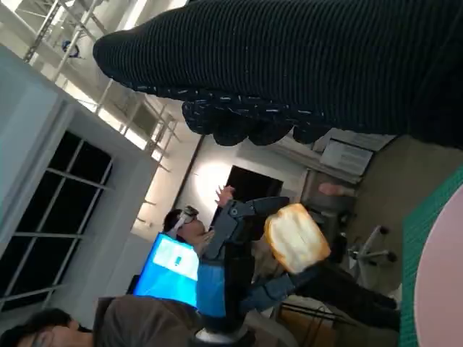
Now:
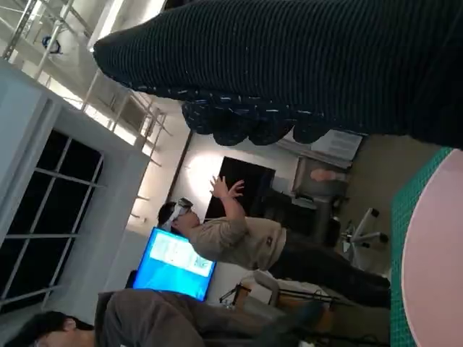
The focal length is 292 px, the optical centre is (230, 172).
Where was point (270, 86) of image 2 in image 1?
on the gripper
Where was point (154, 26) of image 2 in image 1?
on the gripper
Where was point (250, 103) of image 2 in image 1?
on the gripper
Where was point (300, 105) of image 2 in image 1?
on the gripper
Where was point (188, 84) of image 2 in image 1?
on the gripper
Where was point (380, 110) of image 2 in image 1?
on the gripper
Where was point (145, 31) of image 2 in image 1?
on the gripper
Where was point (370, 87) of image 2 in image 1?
on the gripper
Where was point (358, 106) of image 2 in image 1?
on the gripper
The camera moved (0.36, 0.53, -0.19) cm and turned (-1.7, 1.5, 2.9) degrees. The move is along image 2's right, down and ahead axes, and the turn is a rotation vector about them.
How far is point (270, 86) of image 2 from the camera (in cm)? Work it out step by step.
Match in image 1: it moves with the camera, so can't triangulate
Depth by eye ≈ 6.8 cm
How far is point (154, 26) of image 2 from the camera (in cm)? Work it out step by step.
Match in image 1: it moves with the camera, so can't triangulate
Depth by eye ≈ 7.7 cm
